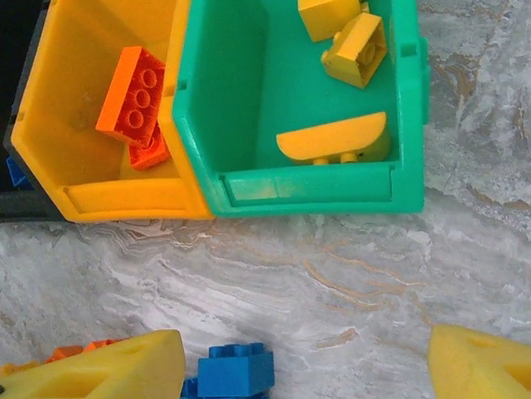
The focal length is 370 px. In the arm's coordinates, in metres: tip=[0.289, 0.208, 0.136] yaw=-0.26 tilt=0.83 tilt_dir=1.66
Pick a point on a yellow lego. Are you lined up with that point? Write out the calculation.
Yellow lego: pixel (329, 3)
Going straight down, the gripper lands at: (384, 336)
Offset right in the image ~ -0.011 m
Offset up in the image ~ 0.200 m
Image right, in the arm's axes = (cos(yaw), sin(yaw)) = (cos(-0.26), sin(-0.26)) = (0.966, -0.257)
Image up, in the arm's axes = (-sin(yaw), cos(yaw)) = (0.257, 0.966)
Move = offset right * image right + offset up * image up = -0.011 * (0.966, -0.257) + 0.200 * (0.257, 0.966) = (0.041, 0.196) m
New position = tip + move = (0.289, 0.208) + (0.041, 0.196) = (0.330, 0.404) m
Distance to move = sqrt(0.041**2 + 0.196**2) = 0.200 m
Lined up (within 0.02 m)? 0.200 >= 0.02, so no
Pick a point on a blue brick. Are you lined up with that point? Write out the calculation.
Blue brick: pixel (237, 370)
Going straight down, the gripper lands at: (384, 336)
Offset right in the image ~ -0.073 m
Offset up in the image ~ -0.015 m
Image right, in the arm's axes = (cos(yaw), sin(yaw)) = (cos(-0.26), sin(-0.26)) = (0.966, -0.257)
Image up, in the arm's axes = (-sin(yaw), cos(yaw)) = (0.257, 0.966)
Move = offset right * image right + offset up * image up = -0.073 * (0.966, -0.257) + (-0.015) * (0.257, 0.966) = (-0.074, 0.004) m
New position = tip + move = (0.289, 0.208) + (-0.074, 0.004) = (0.215, 0.212) m
Distance to move = sqrt((-0.074)**2 + 0.004**2) = 0.074 m
Lined up (within 0.02 m)? 0.074 >= 0.02, so no
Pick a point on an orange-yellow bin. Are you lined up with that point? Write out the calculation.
Orange-yellow bin: pixel (97, 17)
Going straight down, the gripper lands at: (384, 336)
Offset right in the image ~ -0.184 m
Offset up in the image ~ 0.230 m
Image right, in the arm's axes = (cos(yaw), sin(yaw)) = (cos(-0.26), sin(-0.26)) = (0.966, -0.257)
Image up, in the arm's axes = (-sin(yaw), cos(yaw)) = (0.257, 0.966)
Move = offset right * image right + offset up * image up = -0.184 * (0.966, -0.257) + 0.230 * (0.257, 0.966) = (-0.119, 0.269) m
New position = tip + move = (0.289, 0.208) + (-0.119, 0.269) = (0.170, 0.477) m
Distance to move = sqrt((-0.119)**2 + 0.269**2) = 0.294 m
Lined up (within 0.02 m)? 0.294 >= 0.02, so no
